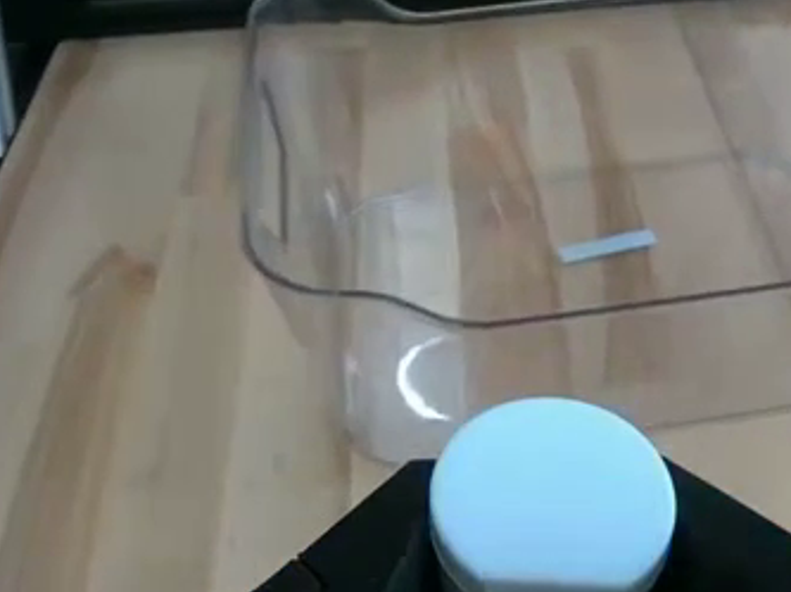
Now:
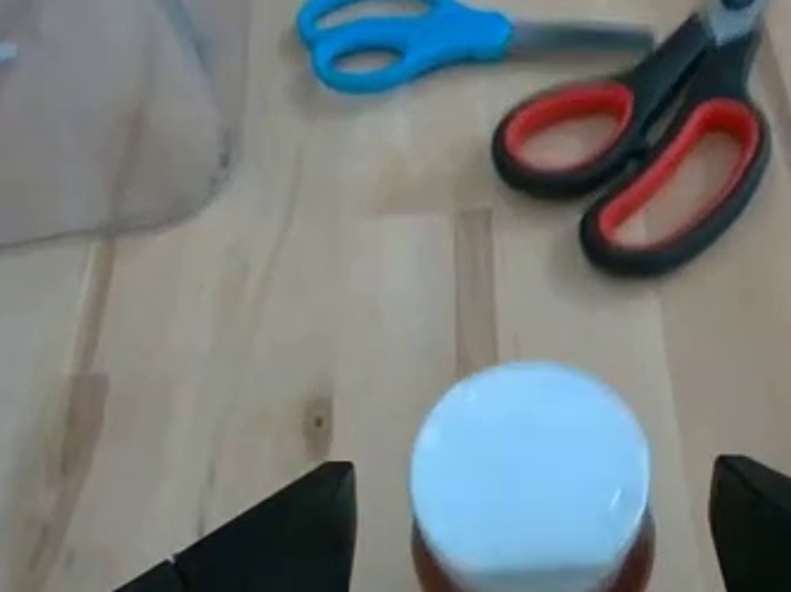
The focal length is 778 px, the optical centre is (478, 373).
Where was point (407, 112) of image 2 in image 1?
out of view
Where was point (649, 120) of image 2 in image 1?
out of view
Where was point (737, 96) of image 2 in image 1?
out of view
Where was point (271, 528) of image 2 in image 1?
on the gripper
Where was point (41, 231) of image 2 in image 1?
[781, 396]
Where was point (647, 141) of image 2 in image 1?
out of view
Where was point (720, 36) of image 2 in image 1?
out of view
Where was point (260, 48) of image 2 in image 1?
out of view
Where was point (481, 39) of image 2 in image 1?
out of view
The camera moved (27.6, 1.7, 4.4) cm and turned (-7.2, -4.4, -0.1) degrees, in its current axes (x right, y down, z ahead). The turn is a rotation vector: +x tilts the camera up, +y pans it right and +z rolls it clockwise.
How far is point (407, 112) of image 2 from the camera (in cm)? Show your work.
In image 1: out of view, so can't triangulate
Depth ≈ 25.4 cm
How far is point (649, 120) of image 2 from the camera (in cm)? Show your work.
In image 1: out of view, so can't triangulate
Depth ≈ 23.1 cm
